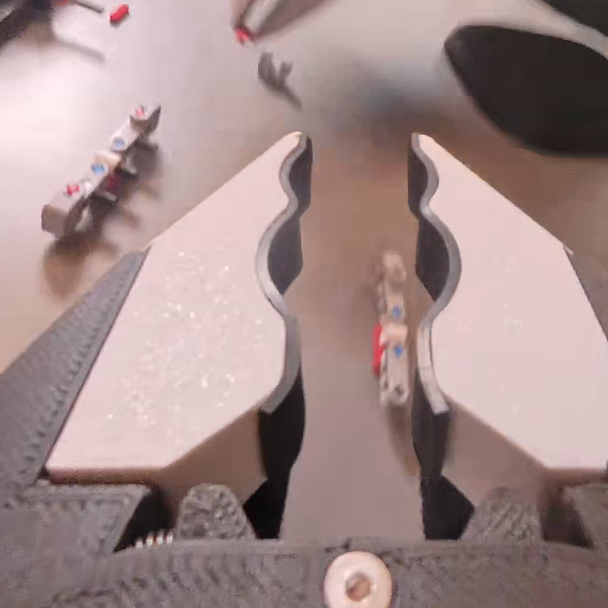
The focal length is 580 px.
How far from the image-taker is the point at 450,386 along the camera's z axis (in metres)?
0.075

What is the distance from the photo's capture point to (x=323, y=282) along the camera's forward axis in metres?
0.244

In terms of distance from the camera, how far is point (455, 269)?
3.56 inches

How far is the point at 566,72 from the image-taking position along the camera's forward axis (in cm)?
37.8

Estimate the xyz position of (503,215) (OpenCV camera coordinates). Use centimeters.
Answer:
(3.7, -1.7, 10.0)

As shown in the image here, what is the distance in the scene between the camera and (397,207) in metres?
0.281

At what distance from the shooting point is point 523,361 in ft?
0.251

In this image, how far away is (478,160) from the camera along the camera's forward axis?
32.6cm

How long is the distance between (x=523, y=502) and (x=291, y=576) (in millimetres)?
25

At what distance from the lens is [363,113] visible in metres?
0.313

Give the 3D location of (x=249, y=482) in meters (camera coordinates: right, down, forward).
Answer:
(-0.006, 0.021, 0.078)

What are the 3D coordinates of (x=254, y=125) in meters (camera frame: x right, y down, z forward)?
(-0.023, -0.091, 0.280)

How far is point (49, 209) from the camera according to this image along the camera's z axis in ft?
0.655
